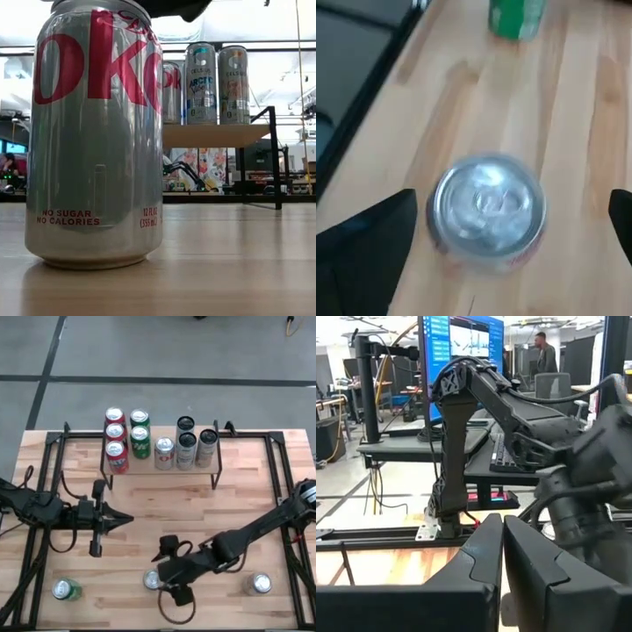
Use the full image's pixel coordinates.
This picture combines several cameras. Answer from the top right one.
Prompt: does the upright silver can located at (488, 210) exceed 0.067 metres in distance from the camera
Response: Yes.

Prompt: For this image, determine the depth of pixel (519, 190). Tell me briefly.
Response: The camera is 0.144 metres from pixel (519, 190).

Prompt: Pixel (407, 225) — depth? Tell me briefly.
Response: Pixel (407, 225) sits about 0.097 metres away.

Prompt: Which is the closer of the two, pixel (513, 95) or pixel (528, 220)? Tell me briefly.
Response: Pixel (528, 220) is in front.

